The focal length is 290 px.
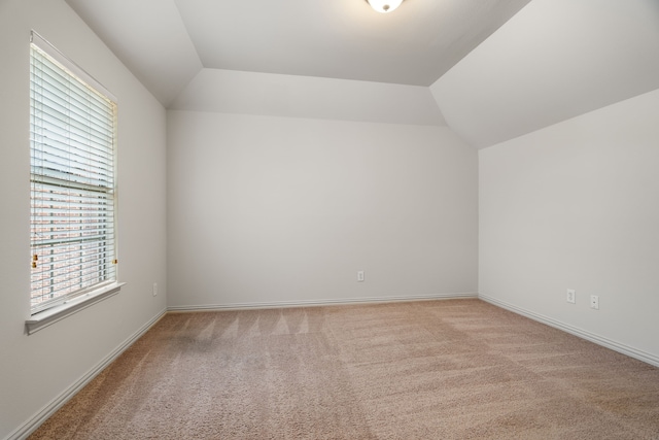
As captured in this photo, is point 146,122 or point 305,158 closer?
point 146,122

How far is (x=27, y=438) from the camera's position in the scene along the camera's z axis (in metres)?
1.44

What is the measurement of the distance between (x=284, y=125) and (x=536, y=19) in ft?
8.34

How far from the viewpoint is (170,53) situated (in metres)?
2.52

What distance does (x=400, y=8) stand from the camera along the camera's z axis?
7.04 feet

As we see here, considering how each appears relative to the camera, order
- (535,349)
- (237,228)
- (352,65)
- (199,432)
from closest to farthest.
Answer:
(199,432)
(535,349)
(352,65)
(237,228)

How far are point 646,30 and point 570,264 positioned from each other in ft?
6.29

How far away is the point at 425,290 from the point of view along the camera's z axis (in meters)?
3.93

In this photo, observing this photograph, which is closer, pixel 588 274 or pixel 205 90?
pixel 588 274

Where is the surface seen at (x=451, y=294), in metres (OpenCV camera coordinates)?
(1.67, 1.01, 3.98)

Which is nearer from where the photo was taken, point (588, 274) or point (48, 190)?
point (48, 190)

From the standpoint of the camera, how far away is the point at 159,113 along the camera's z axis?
311cm

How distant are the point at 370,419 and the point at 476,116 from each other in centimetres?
333

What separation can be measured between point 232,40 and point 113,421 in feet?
9.34

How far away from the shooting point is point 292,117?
142 inches

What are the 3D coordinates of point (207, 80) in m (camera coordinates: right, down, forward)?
(-1.30, -1.48, 3.11)

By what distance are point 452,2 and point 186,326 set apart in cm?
362

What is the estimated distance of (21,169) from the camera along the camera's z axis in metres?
1.42

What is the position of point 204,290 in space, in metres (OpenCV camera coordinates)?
(-1.47, 0.82, 3.43)

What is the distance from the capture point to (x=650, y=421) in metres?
1.58

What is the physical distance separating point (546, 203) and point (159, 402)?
3.77 meters

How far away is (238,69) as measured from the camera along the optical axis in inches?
120

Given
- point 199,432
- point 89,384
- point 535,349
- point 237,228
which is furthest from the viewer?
point 237,228
